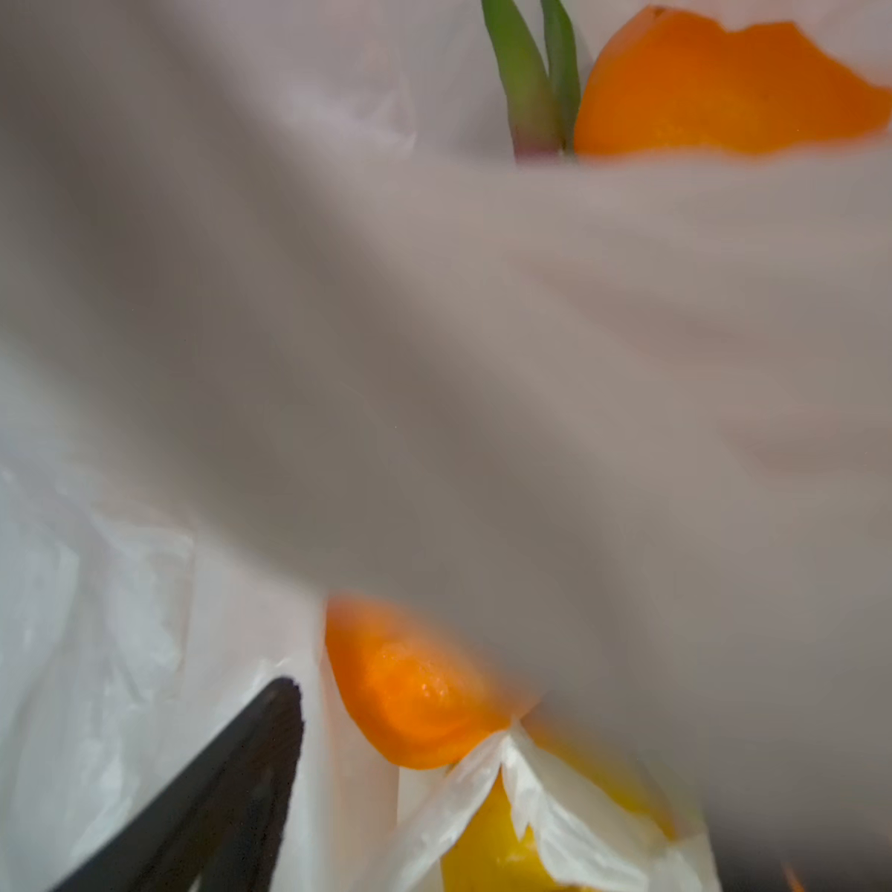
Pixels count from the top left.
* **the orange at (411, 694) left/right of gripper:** left
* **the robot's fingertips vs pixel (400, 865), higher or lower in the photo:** higher
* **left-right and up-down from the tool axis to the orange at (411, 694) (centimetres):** left by 2.0, down by 4.1
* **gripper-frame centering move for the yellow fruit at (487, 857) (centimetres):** right by 0.1, down by 7.7
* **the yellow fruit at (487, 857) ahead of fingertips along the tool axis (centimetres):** 1.2
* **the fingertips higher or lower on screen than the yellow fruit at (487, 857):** higher
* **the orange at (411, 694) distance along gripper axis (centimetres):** 3.3
